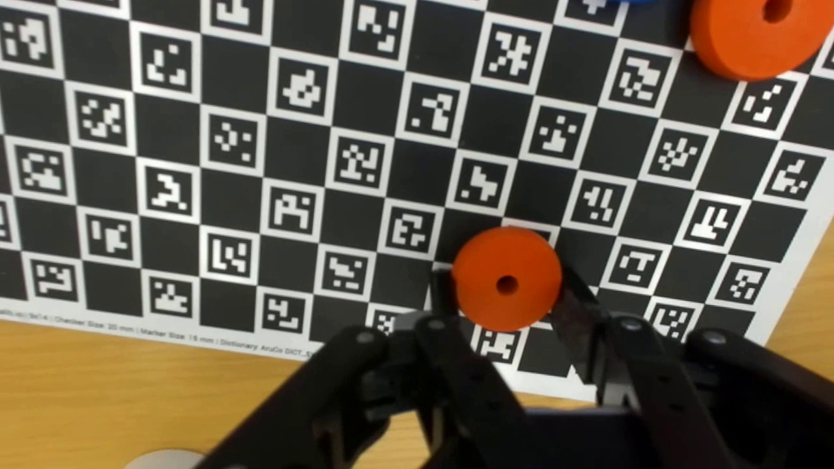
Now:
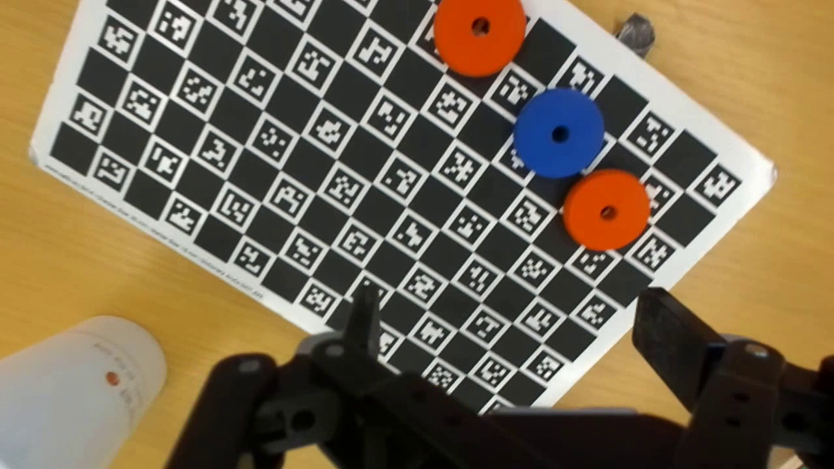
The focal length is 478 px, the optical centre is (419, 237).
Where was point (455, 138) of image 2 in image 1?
[486, 11]
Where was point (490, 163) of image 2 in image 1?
[552, 24]
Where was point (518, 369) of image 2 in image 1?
[704, 304]
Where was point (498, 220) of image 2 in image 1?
[597, 106]
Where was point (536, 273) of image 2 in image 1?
[683, 159]
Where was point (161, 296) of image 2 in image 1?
[197, 407]
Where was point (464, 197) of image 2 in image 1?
[533, 94]
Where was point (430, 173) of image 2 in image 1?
[470, 83]
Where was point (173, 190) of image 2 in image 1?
[141, 268]
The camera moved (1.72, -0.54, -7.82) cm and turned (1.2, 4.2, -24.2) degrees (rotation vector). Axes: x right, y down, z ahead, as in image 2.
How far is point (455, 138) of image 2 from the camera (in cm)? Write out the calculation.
Same point in image 1: (486, 11)
Lens distortion: small
With the camera's turn undone = (486, 11) rotated by (-1.2, -4.2, 24.2) degrees = (534, 65)
Parallax in x = 534 - 455 = 79 px
Pixels from centre = 534 - 419 = 115 px
Depth = (focal length * move right - pixels from centre * move ahead) / parallax = (478 * 1.72 - 115 * (-7.82)) / 79 = (822.16 - (-899.3)) / 79 = 1721.46 / 79 = 21.8 cm
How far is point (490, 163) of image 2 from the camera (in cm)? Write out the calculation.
Same point in image 1: (552, 24)
Lens distortion: small
With the camera's turn undone = (552, 24) rotated by (-1.2, -4.2, 24.2) degrees = (586, 104)
Parallax in x = 586 - 490 = 96 px
Pixels from centre = 586 - 419 = 167 px
Depth = (focal length * move right - pixels from centre * move ahead) / parallax = (478 * 1.72 - 167 * (-7.82)) / 96 = (822.16 - (-1305.94)) / 96 = 2128.1 / 96 = 22.2 cm
